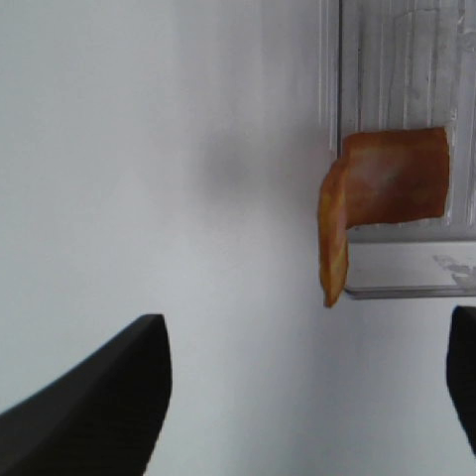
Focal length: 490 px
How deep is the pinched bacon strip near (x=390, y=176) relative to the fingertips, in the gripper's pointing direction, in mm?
Moving straight along its axis, the tool tip reaches the level of the pinched bacon strip near (x=390, y=176) after 116 mm.

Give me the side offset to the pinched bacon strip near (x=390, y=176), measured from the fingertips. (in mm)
Centering the tool tip on the pinched bacon strip near (x=390, y=176) calls for a sideways translation of 41 mm right.

